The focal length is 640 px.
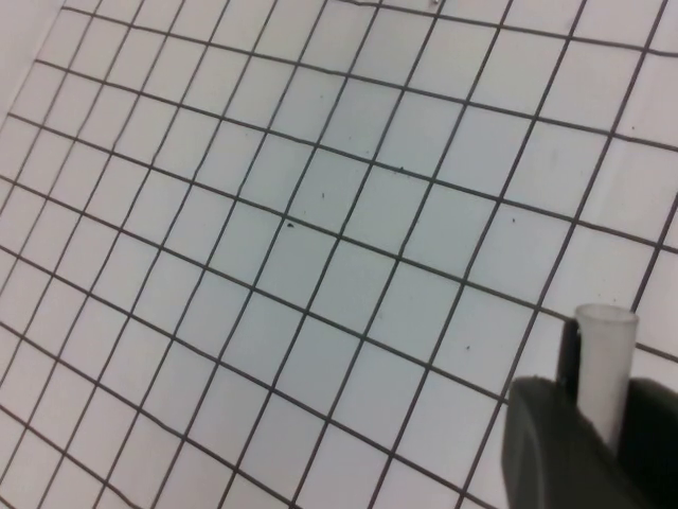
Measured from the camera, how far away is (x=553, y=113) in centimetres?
33.8

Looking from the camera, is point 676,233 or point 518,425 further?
point 676,233

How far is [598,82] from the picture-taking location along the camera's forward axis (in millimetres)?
334

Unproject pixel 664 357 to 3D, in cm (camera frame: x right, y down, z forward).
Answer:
(14.7, 4.2, 28.8)

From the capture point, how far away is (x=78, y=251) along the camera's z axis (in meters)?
0.444

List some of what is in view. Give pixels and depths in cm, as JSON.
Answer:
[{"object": "pale translucent tube", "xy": [605, 355], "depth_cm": 10.9}]

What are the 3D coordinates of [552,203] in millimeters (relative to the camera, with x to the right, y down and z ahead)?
(110, -31, 326)

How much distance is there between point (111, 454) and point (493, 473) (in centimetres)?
22.5

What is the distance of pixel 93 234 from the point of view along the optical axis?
17.45 inches

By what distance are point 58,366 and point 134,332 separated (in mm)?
61

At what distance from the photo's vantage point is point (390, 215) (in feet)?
1.183

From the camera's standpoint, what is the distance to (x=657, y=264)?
300mm

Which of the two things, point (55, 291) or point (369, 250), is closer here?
point (369, 250)

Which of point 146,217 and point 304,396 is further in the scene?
point 146,217

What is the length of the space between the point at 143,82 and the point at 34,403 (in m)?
0.234

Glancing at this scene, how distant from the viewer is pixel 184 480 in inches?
14.25

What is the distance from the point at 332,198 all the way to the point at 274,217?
0.126ft

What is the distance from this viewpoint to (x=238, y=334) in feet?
1.237
